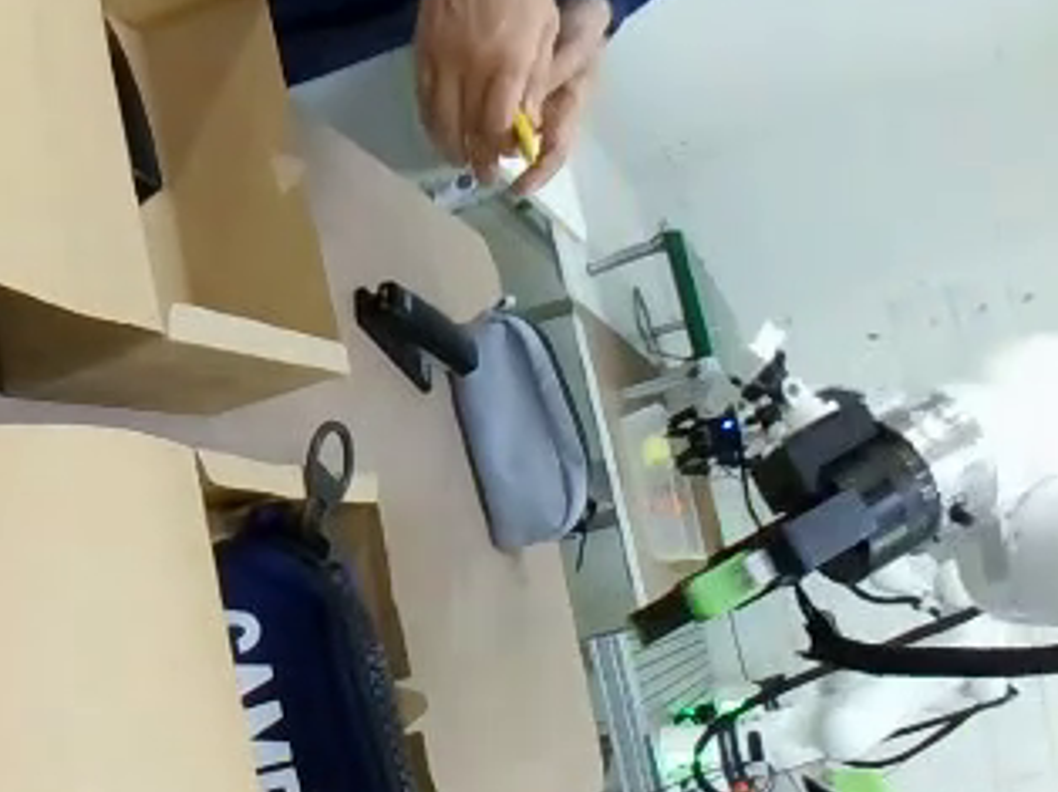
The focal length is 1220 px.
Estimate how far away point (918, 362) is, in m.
3.333
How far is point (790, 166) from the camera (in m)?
3.454
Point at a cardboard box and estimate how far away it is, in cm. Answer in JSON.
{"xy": [5, 618], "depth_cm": 35.4}
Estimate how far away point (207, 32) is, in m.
0.662
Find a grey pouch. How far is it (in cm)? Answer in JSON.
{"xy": [520, 416], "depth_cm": 115.2}
